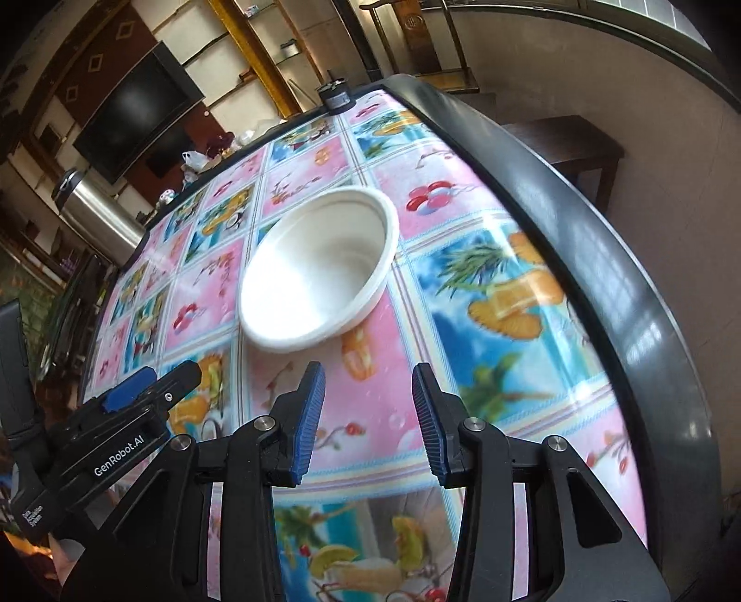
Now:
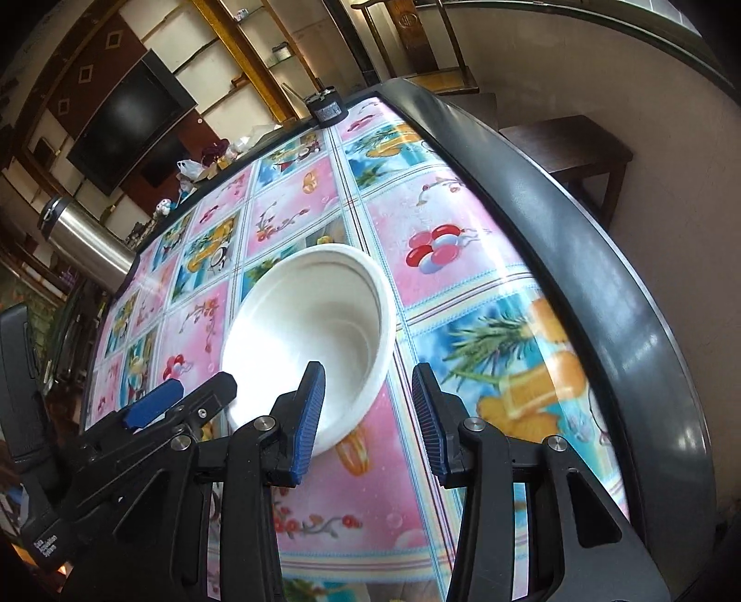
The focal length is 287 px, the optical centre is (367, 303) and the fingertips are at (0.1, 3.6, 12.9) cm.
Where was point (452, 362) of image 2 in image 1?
[445, 277]
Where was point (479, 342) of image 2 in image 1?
[467, 261]
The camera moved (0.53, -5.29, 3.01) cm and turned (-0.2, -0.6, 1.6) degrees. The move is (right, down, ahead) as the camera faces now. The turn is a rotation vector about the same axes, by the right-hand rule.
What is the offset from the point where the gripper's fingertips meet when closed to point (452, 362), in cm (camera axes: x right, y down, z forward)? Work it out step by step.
Same point in image 1: (445, 277)
Lens distortion: small
Without the rotation = (445, 277) rotated by (0.2, 0.6, -1.6) degrees = (447, 274)
Shift in y = 274 - 362 = -88 px
Pixels from centre = 274 - 303 = -29 px
Depth = (focal length * move down - pixels from centre * move ahead) / shift = (287 * (-5.29) - (-29) * 3.01) / (-88) = (-1518.23 - (-87.29)) / (-88) = -1430.94 / (-88) = 16.3 cm
Right of the camera: about 5.0 cm
Down from the camera: about 3.5 cm
From the fingertips = (right, down, depth) - fingertips = (5.0, 3.5, 16.3) - (0.1, 3.6, 12.9) = (4.9, -0.1, 3.4) cm
Between the fingers? no
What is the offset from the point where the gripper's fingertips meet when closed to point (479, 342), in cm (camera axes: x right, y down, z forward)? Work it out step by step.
Same point in image 1: (467, 261)
Lens distortion: small
Without the rotation = (467, 261) rotated by (0.2, 0.6, -1.6) degrees = (469, 257)
Shift in y = 257 - 342 = -85 px
Pixels from centre = 257 - 303 = -46 px
Depth = (focal length * move down - pixels from centre * move ahead) / shift = (287 * (-5.29) - (-46) * 3.01) / (-85) = (-1518.23 - (-138.46)) / (-85) = -1379.77 / (-85) = 16.2 cm
Right of the camera: about 6.7 cm
Down from the camera: about 2.4 cm
From the fingertips = (right, down, depth) - fingertips = (6.7, 2.4, 16.2) - (0.1, 3.6, 12.9) = (6.6, -1.2, 3.3) cm
Between the fingers? no
